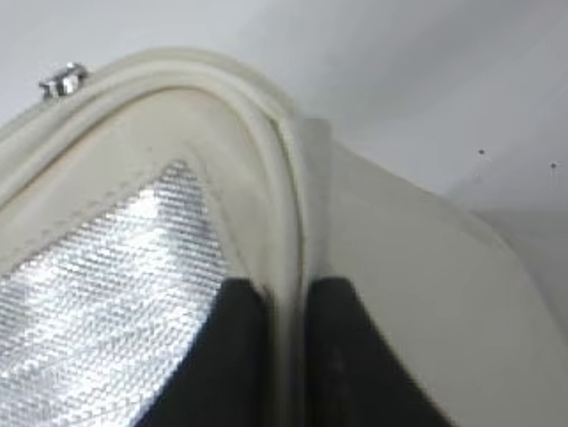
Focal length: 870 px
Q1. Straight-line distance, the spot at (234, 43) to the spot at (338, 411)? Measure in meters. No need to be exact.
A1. Approx. 0.24 m

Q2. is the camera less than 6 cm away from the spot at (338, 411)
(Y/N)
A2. N

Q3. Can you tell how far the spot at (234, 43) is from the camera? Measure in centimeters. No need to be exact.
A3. Approx. 31 cm

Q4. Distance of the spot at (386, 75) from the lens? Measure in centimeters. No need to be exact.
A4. Approx. 27 cm

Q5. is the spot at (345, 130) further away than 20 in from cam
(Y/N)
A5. N

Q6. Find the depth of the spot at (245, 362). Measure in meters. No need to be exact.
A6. Approx. 0.10 m

